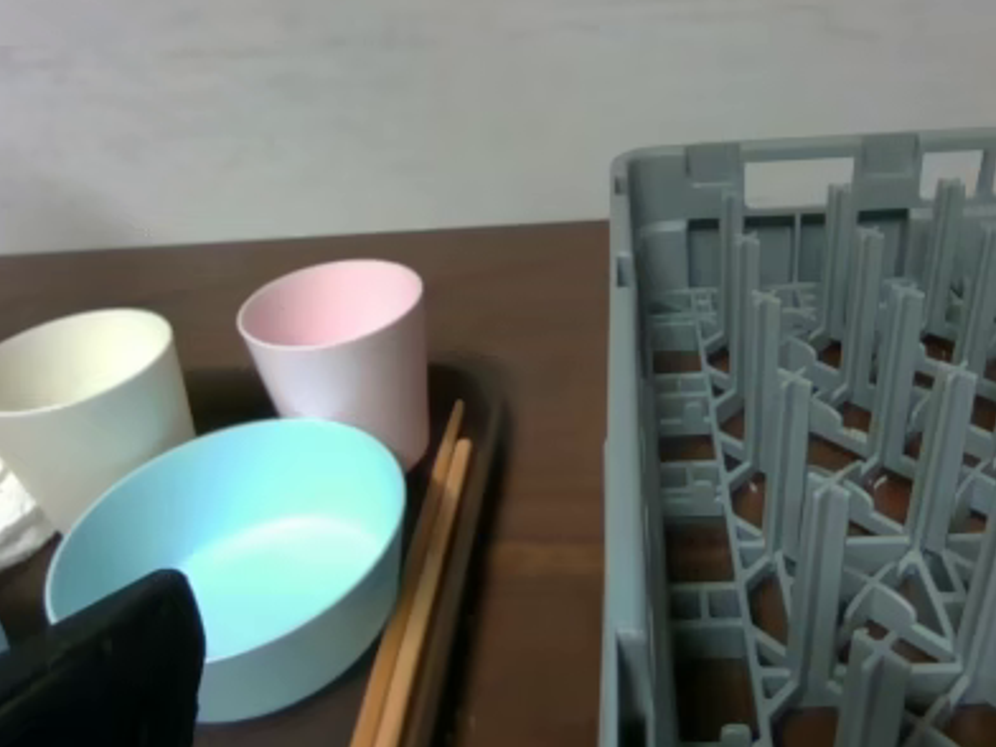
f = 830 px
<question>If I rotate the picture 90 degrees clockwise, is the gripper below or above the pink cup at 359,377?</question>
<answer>below</answer>
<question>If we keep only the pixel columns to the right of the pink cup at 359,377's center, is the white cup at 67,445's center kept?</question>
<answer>no</answer>
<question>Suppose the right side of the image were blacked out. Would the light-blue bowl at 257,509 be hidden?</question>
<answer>no</answer>
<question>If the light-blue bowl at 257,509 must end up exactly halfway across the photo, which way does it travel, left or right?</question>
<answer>right</answer>
